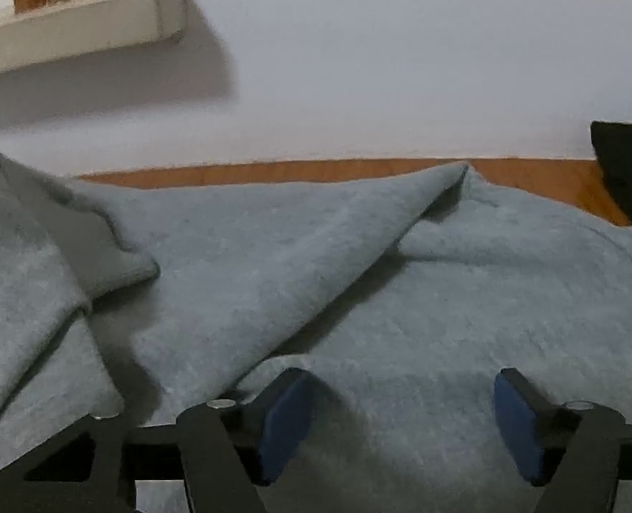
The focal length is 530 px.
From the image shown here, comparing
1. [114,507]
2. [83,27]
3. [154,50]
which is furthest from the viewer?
[154,50]

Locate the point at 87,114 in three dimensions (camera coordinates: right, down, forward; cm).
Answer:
(-14.7, -8.8, 31.2)

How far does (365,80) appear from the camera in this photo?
290mm

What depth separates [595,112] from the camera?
11.17 inches

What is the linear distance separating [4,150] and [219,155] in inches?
6.42

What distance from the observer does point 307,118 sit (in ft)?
1.001

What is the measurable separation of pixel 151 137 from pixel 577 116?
0.259 meters

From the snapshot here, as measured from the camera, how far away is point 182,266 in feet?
0.631

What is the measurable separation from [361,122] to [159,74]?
12.3 centimetres

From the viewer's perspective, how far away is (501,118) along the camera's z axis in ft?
0.963

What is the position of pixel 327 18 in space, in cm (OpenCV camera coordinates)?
(0.3, -12.8, 27.1)

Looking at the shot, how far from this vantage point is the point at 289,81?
11.55 inches

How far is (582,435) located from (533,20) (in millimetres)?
253

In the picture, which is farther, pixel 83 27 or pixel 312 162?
pixel 312 162

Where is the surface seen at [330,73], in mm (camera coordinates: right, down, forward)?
(6, -102, 289)

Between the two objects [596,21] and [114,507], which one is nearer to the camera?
[114,507]

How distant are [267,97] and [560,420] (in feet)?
0.832

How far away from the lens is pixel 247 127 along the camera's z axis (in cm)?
31.1

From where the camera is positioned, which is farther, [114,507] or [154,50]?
[154,50]

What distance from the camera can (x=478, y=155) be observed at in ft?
1.011

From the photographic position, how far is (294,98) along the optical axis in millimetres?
299

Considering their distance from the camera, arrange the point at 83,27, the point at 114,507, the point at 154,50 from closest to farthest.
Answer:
the point at 114,507, the point at 83,27, the point at 154,50

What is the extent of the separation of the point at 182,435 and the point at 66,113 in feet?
0.955
